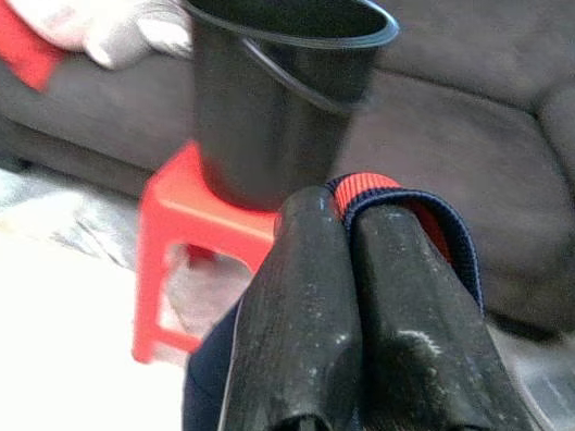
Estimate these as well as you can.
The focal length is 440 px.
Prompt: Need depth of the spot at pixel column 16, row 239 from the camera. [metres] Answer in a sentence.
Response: In this image, the depth of the spot at pixel column 16, row 239 is roughly 1.117 metres.

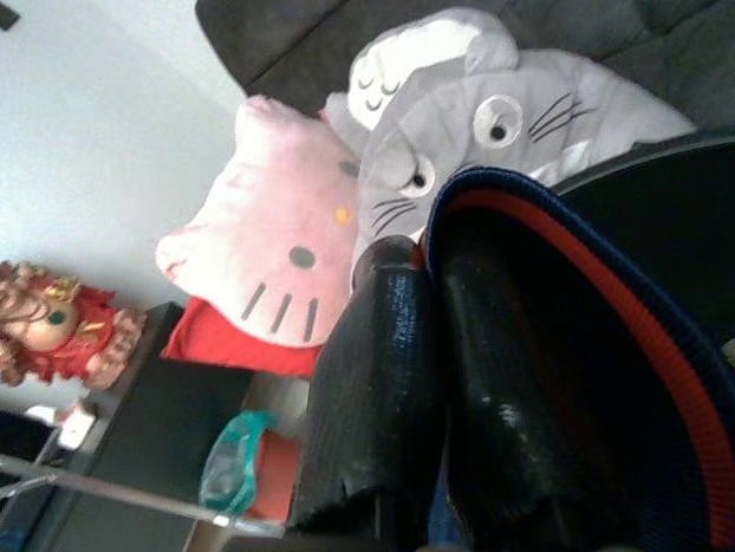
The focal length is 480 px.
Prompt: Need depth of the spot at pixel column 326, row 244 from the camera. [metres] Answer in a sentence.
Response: In this image, the depth of the spot at pixel column 326, row 244 is roughly 0.708 metres.

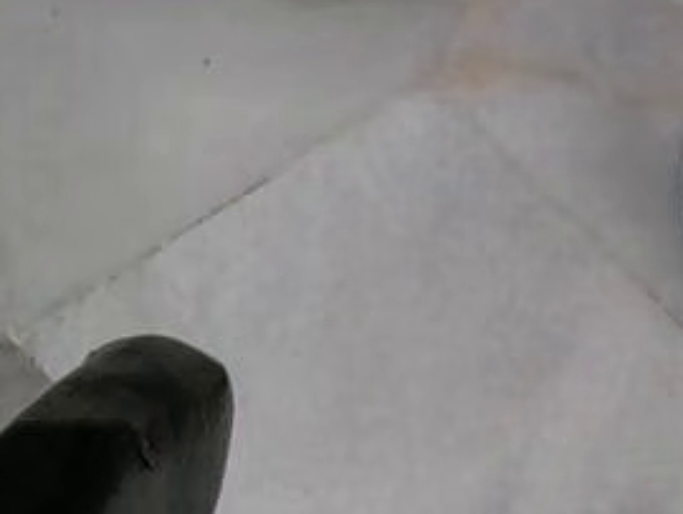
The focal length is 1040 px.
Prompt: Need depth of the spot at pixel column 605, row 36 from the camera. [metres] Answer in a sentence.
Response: In this image, the depth of the spot at pixel column 605, row 36 is roughly 0.592 metres.

